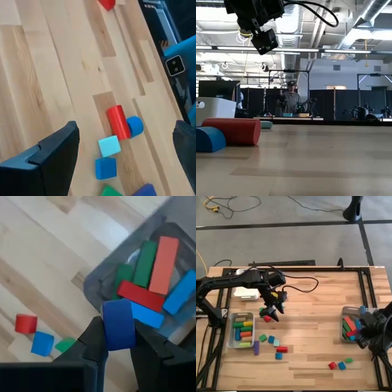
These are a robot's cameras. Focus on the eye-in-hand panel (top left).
<question>How far are the tips of the gripper jaws from the red cylinder at (x=118, y=122)?
Options: 4.9 cm | 10.1 cm | 20.8 cm</question>
<answer>20.8 cm</answer>
